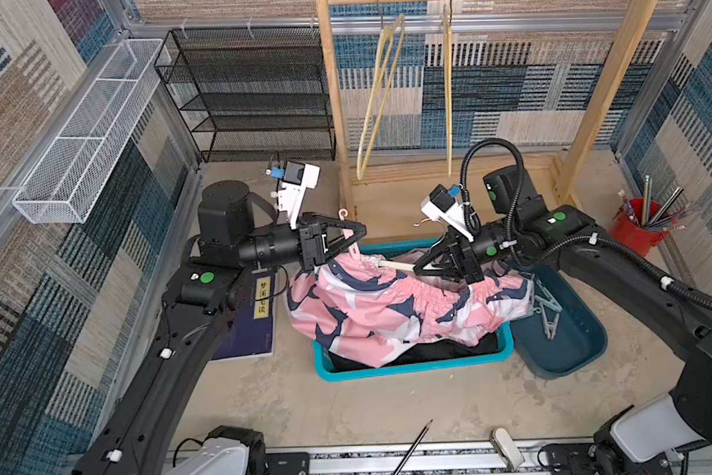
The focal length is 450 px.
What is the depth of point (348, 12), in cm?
95.7
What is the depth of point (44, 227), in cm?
73.2
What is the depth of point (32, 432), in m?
0.704
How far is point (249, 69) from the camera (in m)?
1.065
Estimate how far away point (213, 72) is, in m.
1.067
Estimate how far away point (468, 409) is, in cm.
82.1
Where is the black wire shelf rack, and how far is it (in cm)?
(245, 94), 111.6 cm
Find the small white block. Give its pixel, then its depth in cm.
(508, 451), 75.4 cm
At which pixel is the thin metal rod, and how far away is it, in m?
(421, 437), 0.790 m
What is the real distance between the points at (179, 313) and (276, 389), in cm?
41.9
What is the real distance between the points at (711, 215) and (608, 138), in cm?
38.5
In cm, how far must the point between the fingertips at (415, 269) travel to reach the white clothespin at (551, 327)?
36.2
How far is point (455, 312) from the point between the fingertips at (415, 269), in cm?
9.5
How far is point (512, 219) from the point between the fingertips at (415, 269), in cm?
18.5
